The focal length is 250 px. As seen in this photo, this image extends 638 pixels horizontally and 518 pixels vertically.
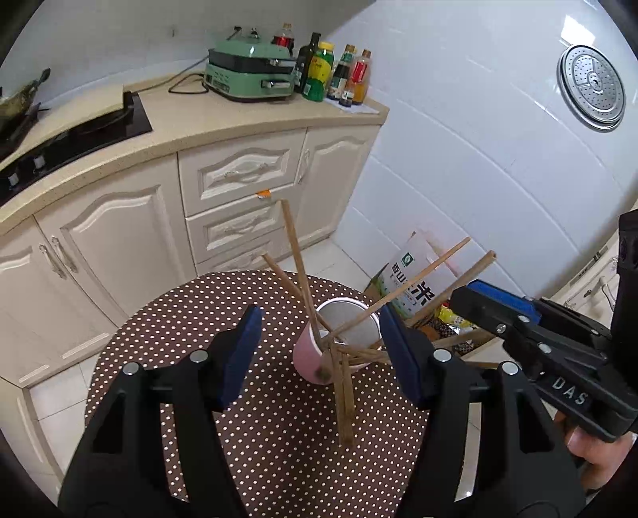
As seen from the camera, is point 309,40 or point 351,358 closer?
point 351,358

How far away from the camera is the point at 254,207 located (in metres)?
0.81

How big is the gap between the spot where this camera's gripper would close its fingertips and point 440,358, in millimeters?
72

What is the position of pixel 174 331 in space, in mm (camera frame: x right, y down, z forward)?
(-199, 119, 282)

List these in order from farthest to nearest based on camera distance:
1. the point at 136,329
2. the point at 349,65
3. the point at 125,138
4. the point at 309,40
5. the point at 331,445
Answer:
the point at 309,40 → the point at 349,65 → the point at 125,138 → the point at 136,329 → the point at 331,445

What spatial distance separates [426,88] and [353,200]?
67.1 cm

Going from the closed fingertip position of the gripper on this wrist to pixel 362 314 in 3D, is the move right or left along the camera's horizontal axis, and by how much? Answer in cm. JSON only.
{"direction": "right", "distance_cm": 4.8}

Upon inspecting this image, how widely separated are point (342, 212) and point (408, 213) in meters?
0.40

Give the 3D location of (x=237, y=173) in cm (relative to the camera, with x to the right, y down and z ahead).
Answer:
(-23.5, -20.6, 65.3)

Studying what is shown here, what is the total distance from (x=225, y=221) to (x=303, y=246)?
60.3 cm

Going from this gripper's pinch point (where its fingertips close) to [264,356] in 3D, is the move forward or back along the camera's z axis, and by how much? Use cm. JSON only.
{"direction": "forward", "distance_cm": 16.9}

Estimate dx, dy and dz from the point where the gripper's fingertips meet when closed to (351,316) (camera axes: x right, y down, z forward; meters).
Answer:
(0.037, 0.047, 0.144)

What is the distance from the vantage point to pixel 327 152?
2.813 ft

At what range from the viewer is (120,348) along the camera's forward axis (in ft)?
0.77

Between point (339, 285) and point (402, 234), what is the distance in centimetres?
78.5

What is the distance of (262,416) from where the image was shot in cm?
24.5

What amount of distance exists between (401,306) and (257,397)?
87.4 centimetres

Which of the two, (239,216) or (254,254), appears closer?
(239,216)

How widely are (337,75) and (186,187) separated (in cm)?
71.2

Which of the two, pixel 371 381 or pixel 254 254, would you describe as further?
pixel 254 254

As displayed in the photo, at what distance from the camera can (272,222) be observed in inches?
37.63

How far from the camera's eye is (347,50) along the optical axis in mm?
735

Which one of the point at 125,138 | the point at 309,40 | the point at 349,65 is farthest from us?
the point at 309,40

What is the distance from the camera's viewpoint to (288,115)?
642mm

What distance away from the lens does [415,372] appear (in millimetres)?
73

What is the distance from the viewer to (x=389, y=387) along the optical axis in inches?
12.05

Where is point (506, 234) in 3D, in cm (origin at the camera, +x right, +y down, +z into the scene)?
(69.1, -4.1, 72.3)
